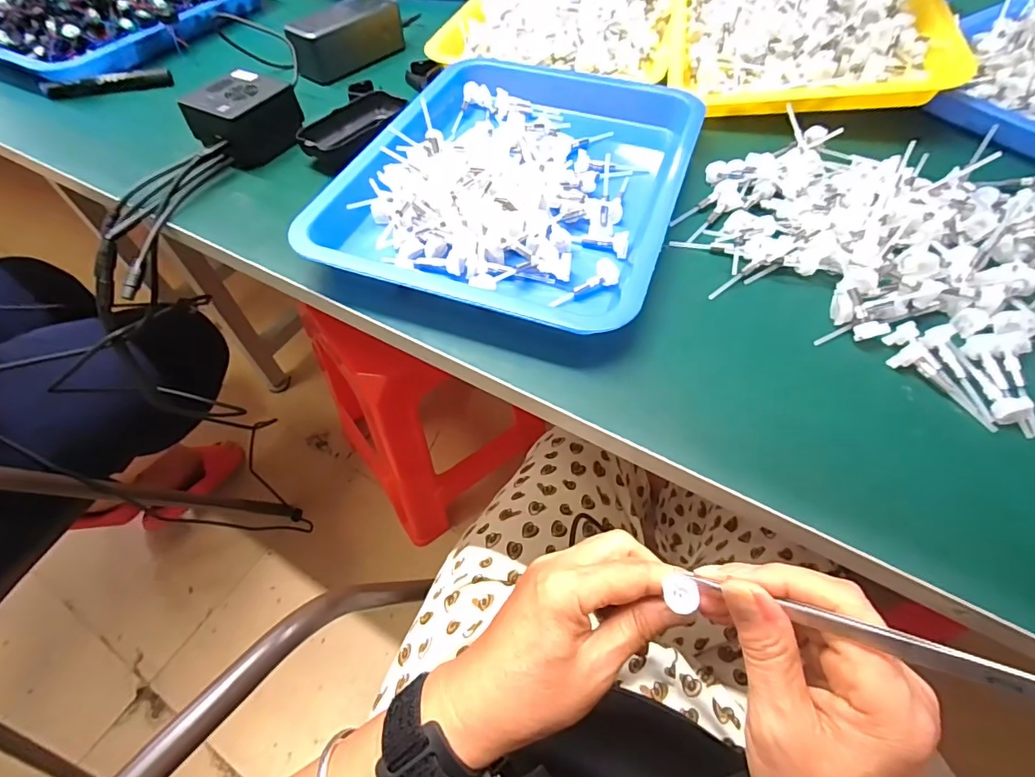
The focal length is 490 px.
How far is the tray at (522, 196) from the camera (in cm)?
42.4
